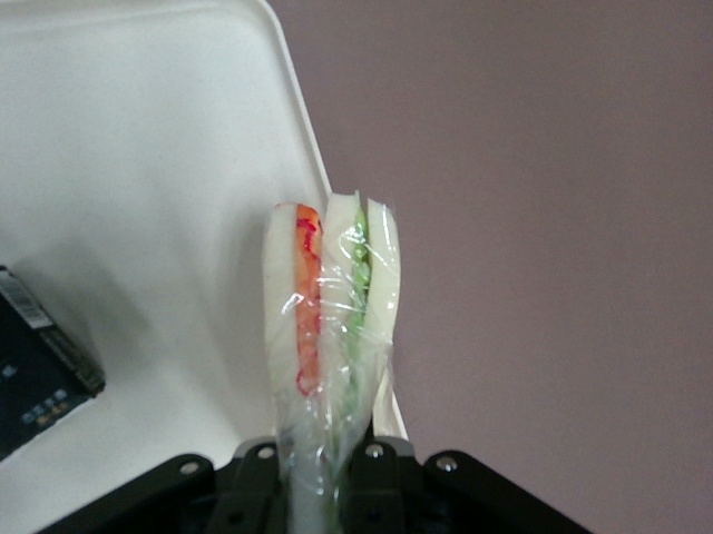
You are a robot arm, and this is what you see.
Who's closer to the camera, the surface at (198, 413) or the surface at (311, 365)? surface at (311, 365)
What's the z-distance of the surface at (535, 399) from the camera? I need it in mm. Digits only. 286
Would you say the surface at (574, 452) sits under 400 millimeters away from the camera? Yes
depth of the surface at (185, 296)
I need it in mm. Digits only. 229
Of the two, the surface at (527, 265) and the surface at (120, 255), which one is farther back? surface at (527, 265)
